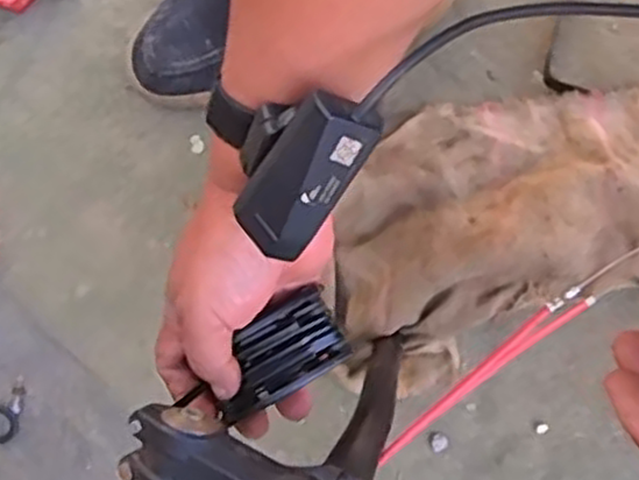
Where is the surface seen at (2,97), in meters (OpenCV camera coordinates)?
(-0.263, -0.118, 0.676)

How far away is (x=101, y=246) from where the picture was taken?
632 mm

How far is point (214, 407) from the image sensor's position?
439 millimetres

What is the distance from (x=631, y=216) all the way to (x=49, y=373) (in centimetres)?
45.2

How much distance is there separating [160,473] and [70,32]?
442 mm

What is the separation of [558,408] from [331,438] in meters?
0.17

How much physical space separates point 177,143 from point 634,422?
466 millimetres

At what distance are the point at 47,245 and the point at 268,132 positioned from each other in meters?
0.36

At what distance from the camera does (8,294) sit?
62.5 centimetres

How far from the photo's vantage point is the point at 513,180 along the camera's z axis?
63.6 cm

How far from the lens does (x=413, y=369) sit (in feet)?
2.00

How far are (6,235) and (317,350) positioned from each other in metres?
0.32

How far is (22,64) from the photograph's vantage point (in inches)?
26.83

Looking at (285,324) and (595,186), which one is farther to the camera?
(595,186)

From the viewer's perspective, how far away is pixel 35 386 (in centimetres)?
61.0

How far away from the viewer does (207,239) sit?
0.38 m

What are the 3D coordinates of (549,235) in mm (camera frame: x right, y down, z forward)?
(168, -3, 598)

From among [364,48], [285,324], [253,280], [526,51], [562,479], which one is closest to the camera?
[364,48]

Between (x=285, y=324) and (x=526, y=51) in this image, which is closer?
(x=285, y=324)

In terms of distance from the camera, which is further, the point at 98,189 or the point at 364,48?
the point at 98,189

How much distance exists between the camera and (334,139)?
1.049 ft

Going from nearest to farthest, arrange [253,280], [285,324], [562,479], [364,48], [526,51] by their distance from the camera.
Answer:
[364,48] → [253,280] → [285,324] → [562,479] → [526,51]

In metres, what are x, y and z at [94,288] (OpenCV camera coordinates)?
(-0.173, 0.037, 0.626)
